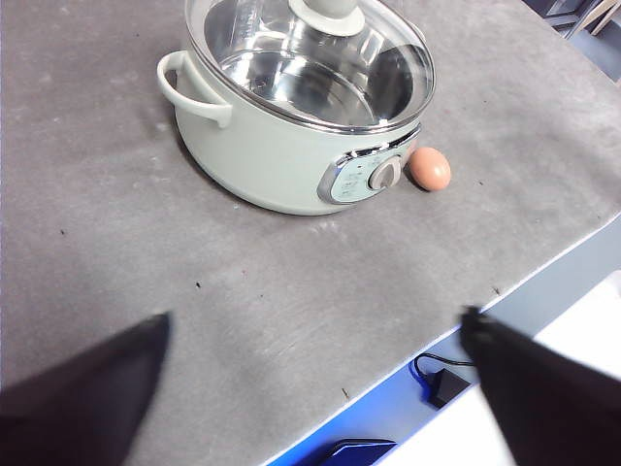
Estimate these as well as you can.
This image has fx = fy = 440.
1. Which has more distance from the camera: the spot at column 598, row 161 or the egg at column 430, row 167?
Probably the spot at column 598, row 161.
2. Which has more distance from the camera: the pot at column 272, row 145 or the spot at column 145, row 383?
Probably the pot at column 272, row 145.
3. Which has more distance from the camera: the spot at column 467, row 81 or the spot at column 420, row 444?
Probably the spot at column 467, row 81.
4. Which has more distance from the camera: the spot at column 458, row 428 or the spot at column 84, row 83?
Probably the spot at column 84, row 83.
